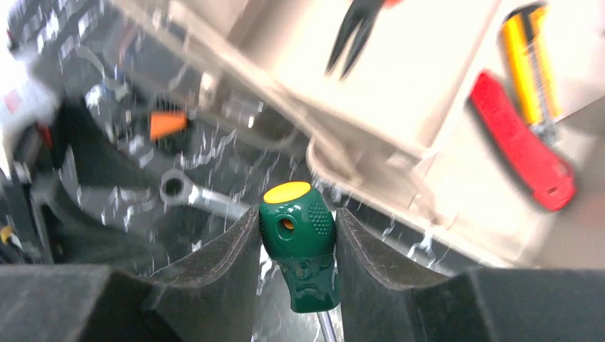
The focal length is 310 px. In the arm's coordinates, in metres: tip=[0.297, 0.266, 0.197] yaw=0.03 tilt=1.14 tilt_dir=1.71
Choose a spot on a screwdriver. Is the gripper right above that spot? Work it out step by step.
Screwdriver: pixel (298, 250)
Going straight down, the gripper lands at: (299, 213)
Gap right in the image ≈ 0.003 m
Gap up in the image ≈ -0.017 m
Image right, in the arm's axes = (cos(yaw), sin(yaw)) = (cos(0.03), sin(0.03)) = (1.000, 0.030)
Image up, in the arm's axes = (-sin(yaw), cos(yaw)) = (-0.030, 1.000)
Move = gap right * image right + gap up * image up = 0.003 * (1.000, 0.030) + (-0.017) * (-0.030, 1.000) = (0.004, -0.017) m
New position = tip + move = (0.297, 0.266) + (0.004, -0.017) = (0.301, 0.249) m
Distance to move = sqrt(0.004^2 + (-0.017)^2) = 0.017 m
Lined up (within 0.02 m)? 0.017 < 0.02, so yes
